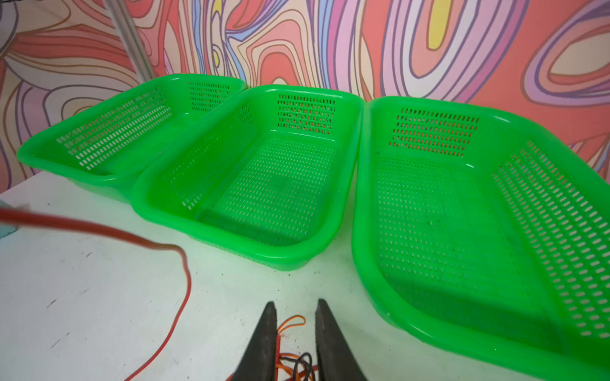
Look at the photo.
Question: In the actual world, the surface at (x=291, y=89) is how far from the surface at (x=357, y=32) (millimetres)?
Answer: 157 mm

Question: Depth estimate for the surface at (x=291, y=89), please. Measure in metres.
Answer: 0.466 m

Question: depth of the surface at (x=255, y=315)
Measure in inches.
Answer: 9.9 in

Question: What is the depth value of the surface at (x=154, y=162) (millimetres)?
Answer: 301 mm

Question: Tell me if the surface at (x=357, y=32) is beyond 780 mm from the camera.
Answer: no

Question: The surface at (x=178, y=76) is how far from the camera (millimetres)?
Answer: 562 mm

